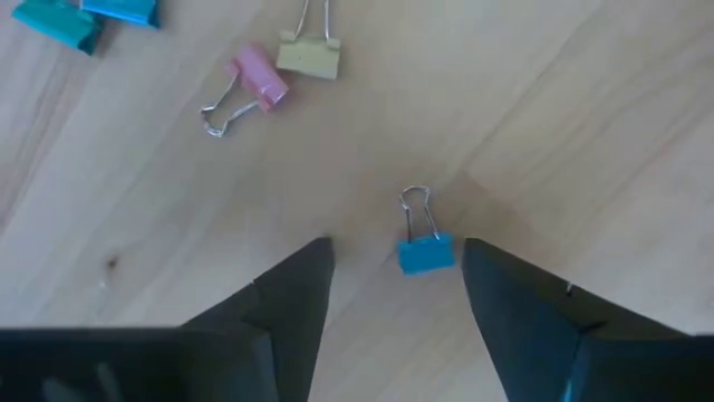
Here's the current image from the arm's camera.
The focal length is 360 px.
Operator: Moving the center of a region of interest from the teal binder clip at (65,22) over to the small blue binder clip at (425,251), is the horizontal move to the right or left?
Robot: Right.
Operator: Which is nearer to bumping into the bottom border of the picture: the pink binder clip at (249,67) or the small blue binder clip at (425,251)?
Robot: The small blue binder clip.
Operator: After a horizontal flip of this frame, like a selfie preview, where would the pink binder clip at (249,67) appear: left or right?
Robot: Right.
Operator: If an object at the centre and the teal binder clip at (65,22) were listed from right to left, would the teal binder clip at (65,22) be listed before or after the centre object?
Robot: After.
